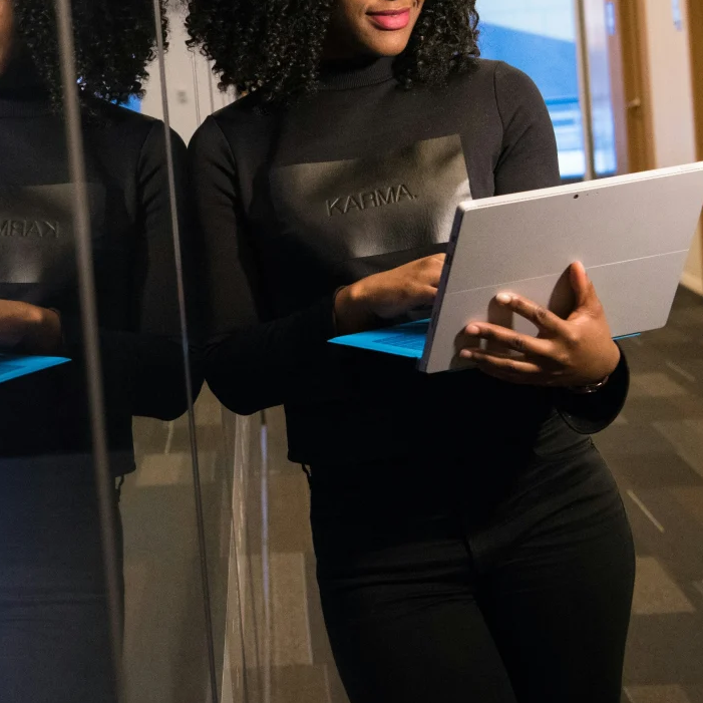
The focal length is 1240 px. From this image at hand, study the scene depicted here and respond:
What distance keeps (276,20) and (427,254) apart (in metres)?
0.29

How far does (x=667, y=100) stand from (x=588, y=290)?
6.26 meters

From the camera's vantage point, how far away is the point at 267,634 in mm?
2868

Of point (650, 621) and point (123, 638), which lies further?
point (650, 621)

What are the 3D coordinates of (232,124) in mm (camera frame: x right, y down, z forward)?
(-121, -229, 1244)

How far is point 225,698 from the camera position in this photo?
155cm

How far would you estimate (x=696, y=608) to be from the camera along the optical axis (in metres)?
2.89

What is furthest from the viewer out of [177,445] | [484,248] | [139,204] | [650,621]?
[650,621]

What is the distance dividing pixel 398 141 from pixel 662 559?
2.19 metres

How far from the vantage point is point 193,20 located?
1330mm

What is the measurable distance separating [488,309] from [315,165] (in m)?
0.25

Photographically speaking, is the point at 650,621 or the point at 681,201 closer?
the point at 681,201

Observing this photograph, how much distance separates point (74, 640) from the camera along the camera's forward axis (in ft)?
1.66

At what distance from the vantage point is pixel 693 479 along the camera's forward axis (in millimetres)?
3768

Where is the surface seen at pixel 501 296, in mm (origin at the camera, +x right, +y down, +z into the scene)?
(131, -48, 1091)

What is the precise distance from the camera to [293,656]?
9.11 ft

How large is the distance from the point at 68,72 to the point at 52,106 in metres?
0.03

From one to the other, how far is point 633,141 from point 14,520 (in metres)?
7.93

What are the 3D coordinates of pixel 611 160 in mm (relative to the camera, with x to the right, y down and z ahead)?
(1832, -1348, 8815)

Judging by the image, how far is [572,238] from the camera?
1107 millimetres

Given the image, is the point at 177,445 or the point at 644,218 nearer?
the point at 177,445

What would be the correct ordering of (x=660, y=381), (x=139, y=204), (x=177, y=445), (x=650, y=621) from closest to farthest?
(x=139, y=204) < (x=177, y=445) < (x=650, y=621) < (x=660, y=381)

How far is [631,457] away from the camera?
402 centimetres
